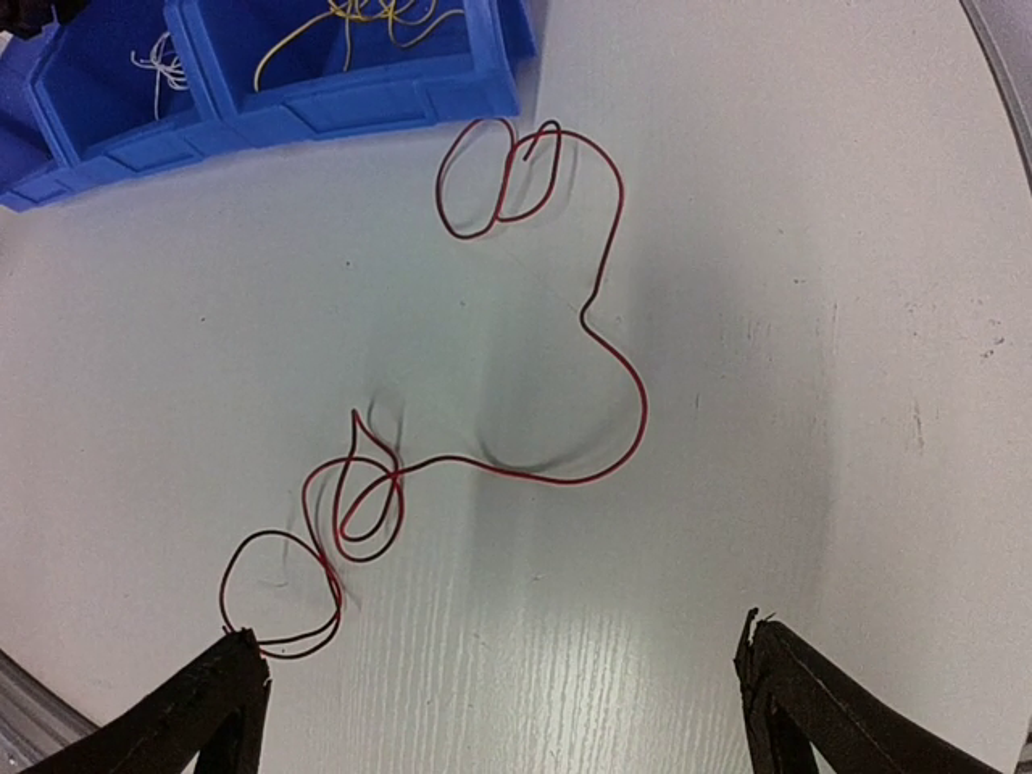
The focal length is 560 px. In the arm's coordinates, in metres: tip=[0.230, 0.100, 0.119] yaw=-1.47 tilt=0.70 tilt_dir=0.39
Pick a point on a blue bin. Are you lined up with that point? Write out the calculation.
Blue bin: at (457, 76)
Going straight down, the gripper lands at: (574, 577)
Offset right in the picture ≈ -0.034 m
Offset up in the picture ≈ 0.203 m
Picture right, in the arm's axes = (cos(yaw), sin(yaw)) = (cos(-1.47), sin(-1.47)) = (0.101, -0.995)
Picture up, in the arm's axes = (-sin(yaw), cos(yaw)) = (0.995, 0.101)
Move = offset right × picture right + offset up × picture up = -0.034 × (0.101, -0.995) + 0.203 × (0.995, 0.101) = (0.199, 0.054) m
Target = tip + move = (0.230, 0.100) + (0.199, 0.054) = (0.429, 0.154) m
Distance to move = √(0.199² + 0.054²) = 0.206 m
Lined up (within 0.02 m)? 0.206 ≥ 0.02, so no
